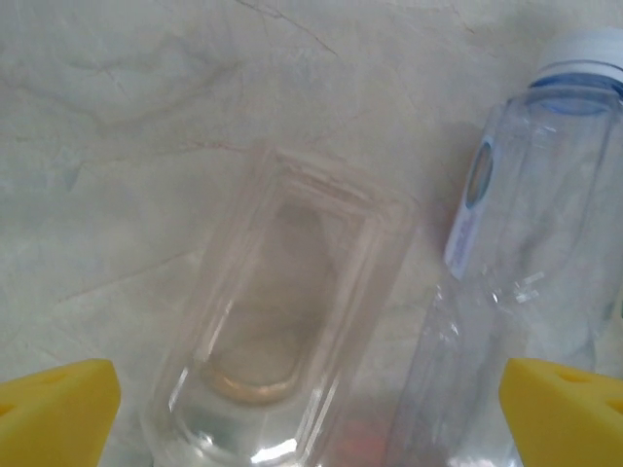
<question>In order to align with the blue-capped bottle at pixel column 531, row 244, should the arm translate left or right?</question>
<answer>Right</answer>
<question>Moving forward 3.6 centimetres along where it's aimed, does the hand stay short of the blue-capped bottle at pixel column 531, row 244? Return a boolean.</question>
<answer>True</answer>
